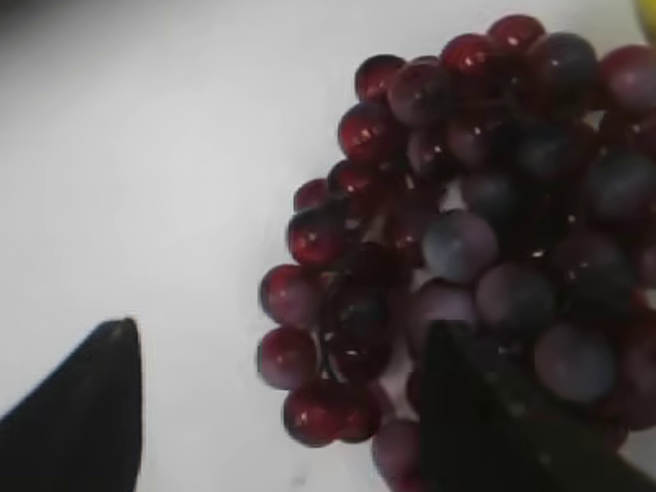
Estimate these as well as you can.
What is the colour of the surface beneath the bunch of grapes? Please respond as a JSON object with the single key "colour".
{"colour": "white"}
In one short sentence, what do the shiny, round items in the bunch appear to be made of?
They appear to be made of glossy, slightly translucent plastic, although they could be real fruit.
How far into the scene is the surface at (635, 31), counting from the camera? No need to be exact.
11 inches
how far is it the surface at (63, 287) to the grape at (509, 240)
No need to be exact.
6 inches
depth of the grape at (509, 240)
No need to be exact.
9 inches
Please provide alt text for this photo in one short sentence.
A bunch of grapes rests on a pale surface, with dark gripper fingers at the lower edge of the view.
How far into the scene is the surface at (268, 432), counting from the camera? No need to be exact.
11 inches
